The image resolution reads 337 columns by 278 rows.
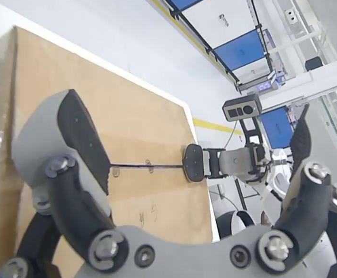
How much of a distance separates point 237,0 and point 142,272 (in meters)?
3.606

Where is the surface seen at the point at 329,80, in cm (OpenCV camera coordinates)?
(451.4, -156.4, 573.3)

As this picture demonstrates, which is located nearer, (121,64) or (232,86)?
(121,64)

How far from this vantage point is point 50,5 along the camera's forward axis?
1.190m

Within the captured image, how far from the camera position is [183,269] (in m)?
0.068

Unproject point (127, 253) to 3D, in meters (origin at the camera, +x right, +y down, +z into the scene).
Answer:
(-0.011, 0.031, 0.070)

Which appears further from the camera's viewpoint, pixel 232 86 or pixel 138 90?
pixel 232 86

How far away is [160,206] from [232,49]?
4.486 m

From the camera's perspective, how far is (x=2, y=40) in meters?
0.195

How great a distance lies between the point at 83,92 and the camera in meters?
0.235

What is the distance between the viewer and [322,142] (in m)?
0.089

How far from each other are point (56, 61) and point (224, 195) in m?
2.651

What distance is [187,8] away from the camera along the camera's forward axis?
2.884 metres

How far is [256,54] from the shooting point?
4587 millimetres

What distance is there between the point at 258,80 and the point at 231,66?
1603mm

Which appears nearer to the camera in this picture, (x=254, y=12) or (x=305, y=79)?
(x=254, y=12)

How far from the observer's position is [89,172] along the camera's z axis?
0.300 ft
